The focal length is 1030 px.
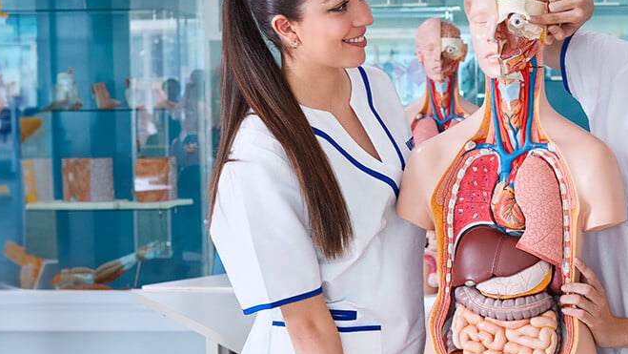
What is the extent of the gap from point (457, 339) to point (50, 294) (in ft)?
14.2

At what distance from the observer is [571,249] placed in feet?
5.08

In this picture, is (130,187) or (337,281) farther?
(130,187)

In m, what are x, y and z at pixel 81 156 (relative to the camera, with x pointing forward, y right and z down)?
(5.82, -1.33, -0.12)

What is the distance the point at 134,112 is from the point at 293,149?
166 inches

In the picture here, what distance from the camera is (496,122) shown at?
1613mm

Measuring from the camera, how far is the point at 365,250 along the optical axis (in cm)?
178

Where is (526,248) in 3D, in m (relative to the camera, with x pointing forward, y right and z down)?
(1.54, 0.31, 0.11)

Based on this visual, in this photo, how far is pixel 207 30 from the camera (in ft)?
18.6

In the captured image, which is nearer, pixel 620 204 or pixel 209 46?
pixel 620 204

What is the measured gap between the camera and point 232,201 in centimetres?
174

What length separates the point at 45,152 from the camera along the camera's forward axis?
584cm

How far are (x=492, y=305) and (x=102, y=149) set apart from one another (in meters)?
4.53

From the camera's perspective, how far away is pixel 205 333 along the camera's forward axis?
317 cm

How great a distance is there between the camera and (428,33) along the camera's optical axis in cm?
317

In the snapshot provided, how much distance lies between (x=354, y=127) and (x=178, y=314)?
62.0 inches

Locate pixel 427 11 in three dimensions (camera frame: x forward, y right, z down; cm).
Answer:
(573, 62, -90)

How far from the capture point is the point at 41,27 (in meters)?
5.82

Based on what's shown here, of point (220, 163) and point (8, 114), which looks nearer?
point (220, 163)

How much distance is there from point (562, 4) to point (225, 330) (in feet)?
5.60

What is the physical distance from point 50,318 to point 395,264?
162 inches
